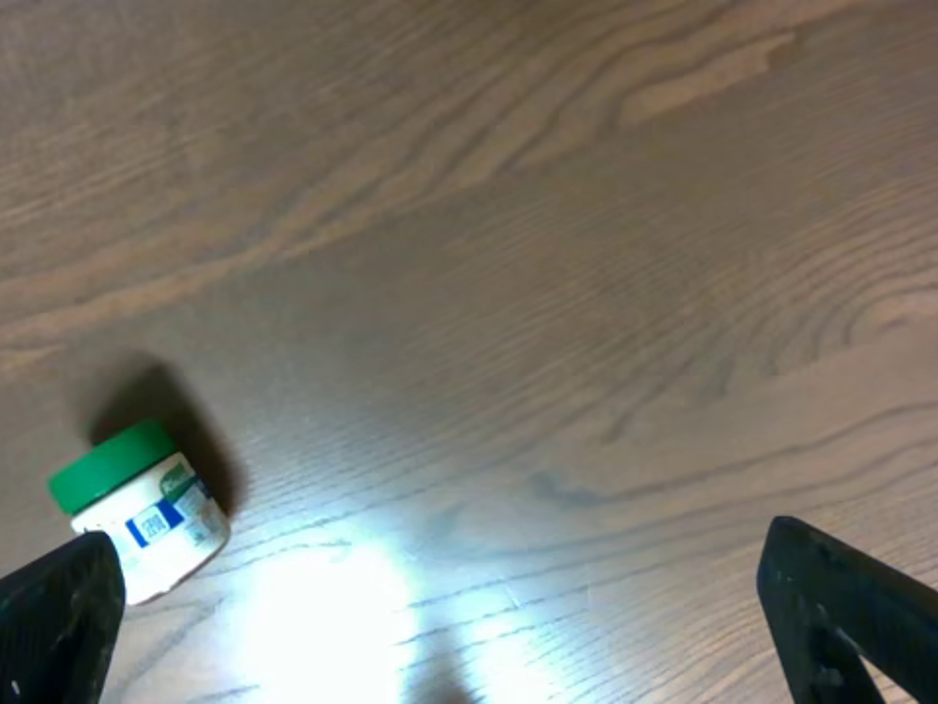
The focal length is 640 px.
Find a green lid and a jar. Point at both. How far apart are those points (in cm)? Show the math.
Green lid: at (141, 446), depth ≈ 34.1 cm
Jar: at (131, 491), depth ≈ 32.3 cm
Difference in the image plane ≈ 2.0 cm
Depth difference = 34.1 − 32.3 = 1.8 cm
Total distance = √(difference in the image plane² + depth difference²) = √(2.0² + 1.8²) = 2.7 cm
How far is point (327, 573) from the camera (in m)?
0.40
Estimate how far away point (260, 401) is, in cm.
39.0
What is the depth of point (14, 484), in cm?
38.8
